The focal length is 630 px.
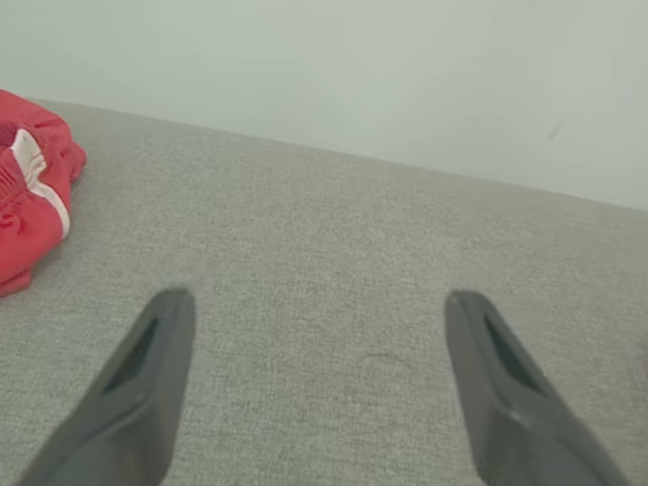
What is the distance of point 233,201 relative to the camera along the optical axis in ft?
1.149

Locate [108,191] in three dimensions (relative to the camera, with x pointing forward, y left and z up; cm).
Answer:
(33.8, 11.6, 2.8)

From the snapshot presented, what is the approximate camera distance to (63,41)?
0.594 metres

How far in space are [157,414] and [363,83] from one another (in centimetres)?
56.3

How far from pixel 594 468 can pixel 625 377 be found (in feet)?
0.751

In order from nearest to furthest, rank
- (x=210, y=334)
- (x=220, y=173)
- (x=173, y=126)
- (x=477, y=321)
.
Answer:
(x=477, y=321), (x=210, y=334), (x=220, y=173), (x=173, y=126)

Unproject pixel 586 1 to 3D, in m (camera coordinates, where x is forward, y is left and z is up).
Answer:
(0.581, -0.236, 0.216)

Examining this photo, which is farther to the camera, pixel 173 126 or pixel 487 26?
pixel 487 26

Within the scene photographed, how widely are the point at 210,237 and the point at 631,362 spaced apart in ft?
0.681

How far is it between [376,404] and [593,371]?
0.106 meters

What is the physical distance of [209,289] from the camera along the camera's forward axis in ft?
0.904

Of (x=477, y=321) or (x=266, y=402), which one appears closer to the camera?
(x=477, y=321)

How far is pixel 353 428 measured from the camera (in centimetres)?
22.4

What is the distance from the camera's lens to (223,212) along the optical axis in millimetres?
337

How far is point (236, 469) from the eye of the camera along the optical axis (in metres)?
0.202

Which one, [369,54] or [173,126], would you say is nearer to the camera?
[173,126]

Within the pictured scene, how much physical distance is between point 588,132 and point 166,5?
42.5cm

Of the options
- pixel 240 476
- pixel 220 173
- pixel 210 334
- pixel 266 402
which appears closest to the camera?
pixel 240 476

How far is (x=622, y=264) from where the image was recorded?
371 millimetres

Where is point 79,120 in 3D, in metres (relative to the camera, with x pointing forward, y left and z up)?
(0.430, 0.168, 0.085)

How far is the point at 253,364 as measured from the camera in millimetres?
242

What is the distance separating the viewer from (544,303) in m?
0.313

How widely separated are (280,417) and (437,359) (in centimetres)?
7.6
